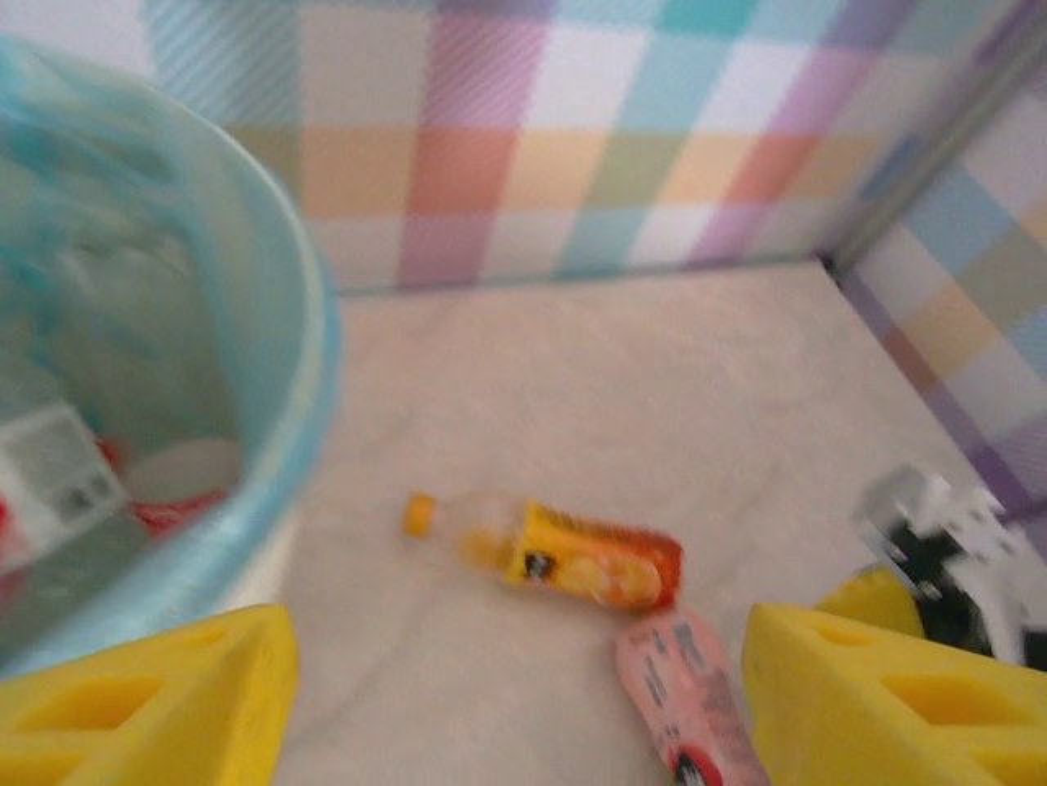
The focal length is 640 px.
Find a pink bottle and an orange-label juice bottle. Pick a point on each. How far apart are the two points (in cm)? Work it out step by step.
Pink bottle: at (671, 655), depth: about 41.7 cm
Orange-label juice bottle: at (615, 565), depth: about 44.9 cm
Difference across the image: about 5.9 cm
Depth difference = 44.9 - 41.7 = 3.2 cm
Distance = sqrt(difference across the image^2 + depth difference^2) = sqrt(5.9^2 + 3.2^2) = 6.7 cm
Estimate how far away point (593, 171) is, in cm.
59.7
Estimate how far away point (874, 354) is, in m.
0.749
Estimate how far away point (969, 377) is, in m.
0.745
